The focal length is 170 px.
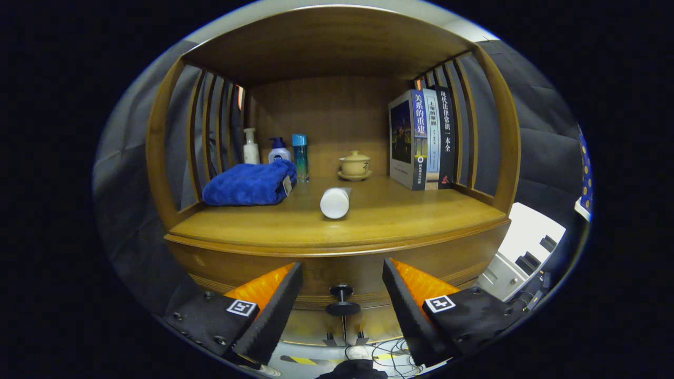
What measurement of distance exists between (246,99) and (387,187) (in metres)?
0.554

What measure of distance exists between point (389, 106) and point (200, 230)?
576 millimetres

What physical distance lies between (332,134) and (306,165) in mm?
138

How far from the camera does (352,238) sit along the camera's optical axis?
0.639ft

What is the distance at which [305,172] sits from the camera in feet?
1.621

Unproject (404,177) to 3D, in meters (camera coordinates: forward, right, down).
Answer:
(0.396, 0.152, -0.054)

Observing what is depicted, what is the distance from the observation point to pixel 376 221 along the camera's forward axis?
0.761 ft

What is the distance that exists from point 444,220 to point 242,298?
0.838ft

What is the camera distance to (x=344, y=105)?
18.46 inches

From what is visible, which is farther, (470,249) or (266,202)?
(266,202)

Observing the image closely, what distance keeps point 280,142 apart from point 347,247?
0.413 meters

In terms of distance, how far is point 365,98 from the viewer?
46.1 centimetres

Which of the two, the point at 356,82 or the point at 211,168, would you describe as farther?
the point at 356,82

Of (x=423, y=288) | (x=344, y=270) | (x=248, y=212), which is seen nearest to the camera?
(x=423, y=288)

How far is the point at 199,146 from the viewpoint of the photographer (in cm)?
26.5

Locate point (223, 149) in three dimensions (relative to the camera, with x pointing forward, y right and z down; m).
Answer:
(0.359, -0.309, -0.140)

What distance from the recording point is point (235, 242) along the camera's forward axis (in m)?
0.185

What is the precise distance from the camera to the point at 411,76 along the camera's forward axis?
40.6 centimetres

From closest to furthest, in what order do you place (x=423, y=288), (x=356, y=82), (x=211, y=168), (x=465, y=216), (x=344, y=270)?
(x=423, y=288)
(x=344, y=270)
(x=465, y=216)
(x=211, y=168)
(x=356, y=82)

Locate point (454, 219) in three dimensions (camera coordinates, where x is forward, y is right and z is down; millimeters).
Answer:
(214, 166, 40)

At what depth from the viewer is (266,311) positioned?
65mm

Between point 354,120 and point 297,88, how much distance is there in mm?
228

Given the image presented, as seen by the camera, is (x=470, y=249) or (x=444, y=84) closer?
(x=470, y=249)
